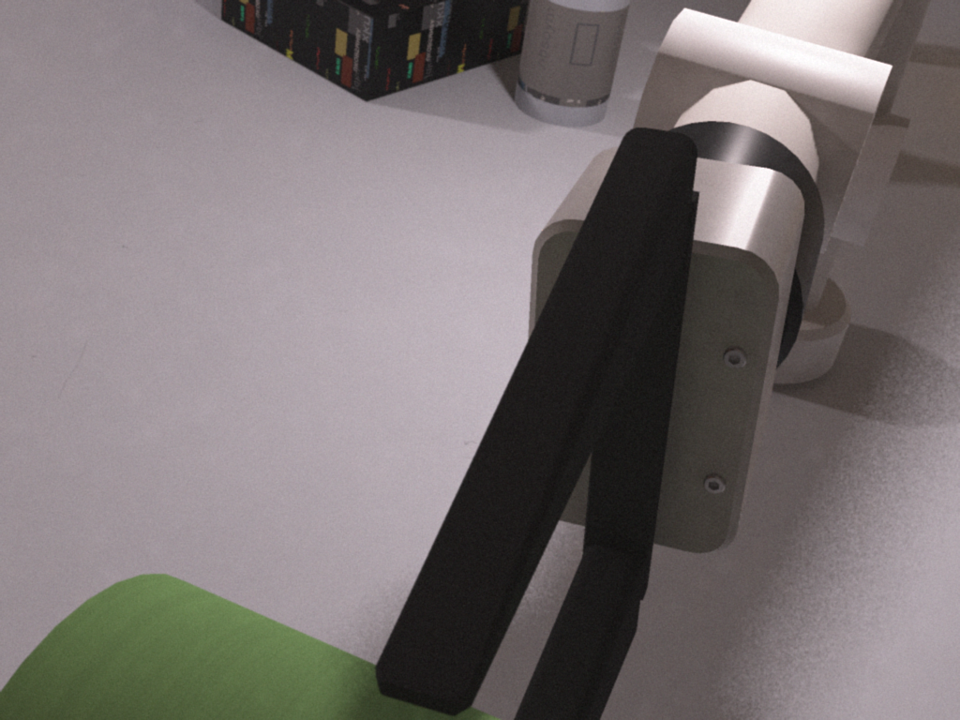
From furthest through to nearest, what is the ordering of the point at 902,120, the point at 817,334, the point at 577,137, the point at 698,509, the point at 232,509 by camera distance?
the point at 577,137 > the point at 817,334 > the point at 902,120 > the point at 232,509 > the point at 698,509

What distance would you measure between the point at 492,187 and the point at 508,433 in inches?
23.09

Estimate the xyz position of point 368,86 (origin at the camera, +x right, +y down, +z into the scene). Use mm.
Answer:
(-75, -185, 814)

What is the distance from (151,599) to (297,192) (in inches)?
22.23

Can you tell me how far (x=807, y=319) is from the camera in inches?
24.01

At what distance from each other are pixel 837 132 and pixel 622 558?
163mm

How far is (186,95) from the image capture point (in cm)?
79.3

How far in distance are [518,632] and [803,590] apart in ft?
0.419

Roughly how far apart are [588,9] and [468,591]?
683mm

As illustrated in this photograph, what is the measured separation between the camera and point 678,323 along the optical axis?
24.8 cm

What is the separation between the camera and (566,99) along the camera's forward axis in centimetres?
82.0

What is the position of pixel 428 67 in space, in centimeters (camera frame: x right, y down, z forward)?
(-3.6, -20.8, 85.1)

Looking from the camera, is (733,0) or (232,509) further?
(733,0)

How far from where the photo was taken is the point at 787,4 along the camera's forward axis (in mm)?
408

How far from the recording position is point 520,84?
838 mm

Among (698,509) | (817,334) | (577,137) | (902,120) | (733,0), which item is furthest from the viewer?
(733,0)

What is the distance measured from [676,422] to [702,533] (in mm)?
31

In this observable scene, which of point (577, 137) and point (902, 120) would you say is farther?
point (577, 137)

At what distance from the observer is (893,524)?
1.792ft

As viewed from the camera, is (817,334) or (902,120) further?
(817,334)

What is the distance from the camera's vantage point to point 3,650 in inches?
16.84

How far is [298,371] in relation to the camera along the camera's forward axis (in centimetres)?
57.6

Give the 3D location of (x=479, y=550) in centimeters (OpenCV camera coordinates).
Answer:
(0.0, 2.5, 15.9)
